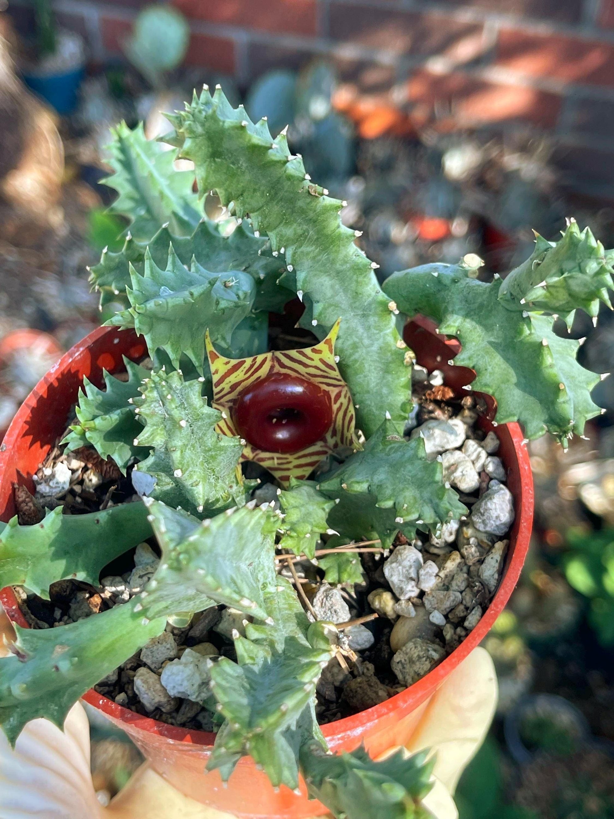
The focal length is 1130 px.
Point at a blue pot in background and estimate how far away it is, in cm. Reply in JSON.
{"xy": [57, 87], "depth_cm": 165.9}
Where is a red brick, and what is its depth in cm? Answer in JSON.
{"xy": [407, 31], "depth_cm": 140.7}
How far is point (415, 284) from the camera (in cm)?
74.8
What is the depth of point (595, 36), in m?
1.295
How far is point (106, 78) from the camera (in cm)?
168.3
